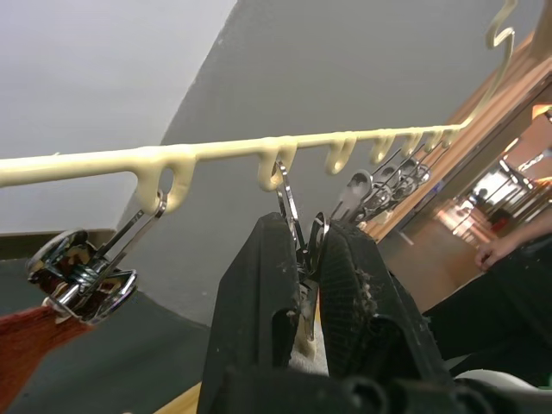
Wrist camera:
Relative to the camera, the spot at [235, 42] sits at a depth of 86.6 cm.
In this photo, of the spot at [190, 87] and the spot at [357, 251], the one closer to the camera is the spot at [357, 251].
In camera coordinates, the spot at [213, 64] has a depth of 90.9 cm.
